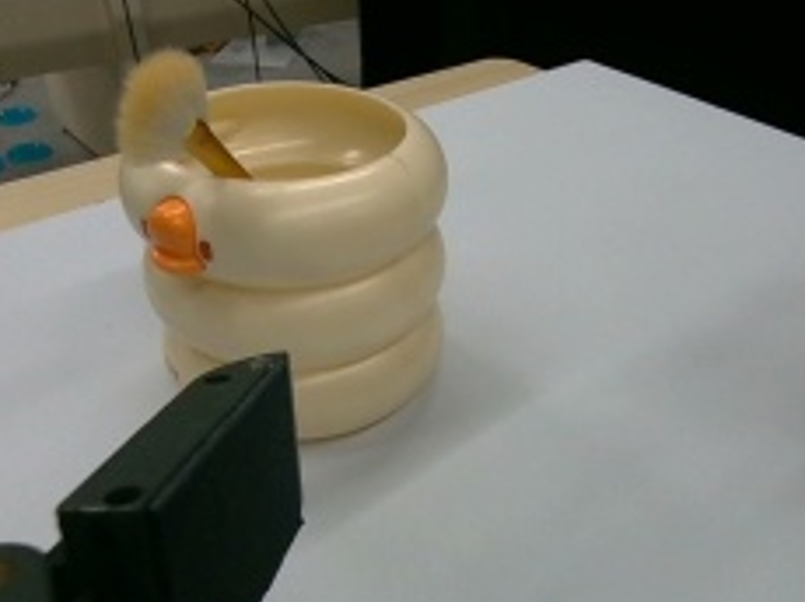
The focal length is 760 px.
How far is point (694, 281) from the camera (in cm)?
36.8
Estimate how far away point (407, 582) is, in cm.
22.5
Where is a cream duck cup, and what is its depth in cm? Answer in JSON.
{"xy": [299, 257], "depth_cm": 21.4}
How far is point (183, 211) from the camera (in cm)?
20.7
